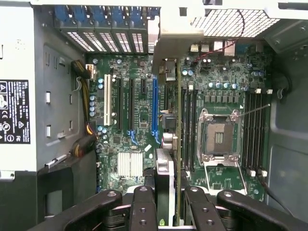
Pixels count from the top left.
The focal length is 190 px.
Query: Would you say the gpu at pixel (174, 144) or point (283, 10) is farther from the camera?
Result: Point (283, 10).
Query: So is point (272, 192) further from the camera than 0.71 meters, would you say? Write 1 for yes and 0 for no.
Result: 0
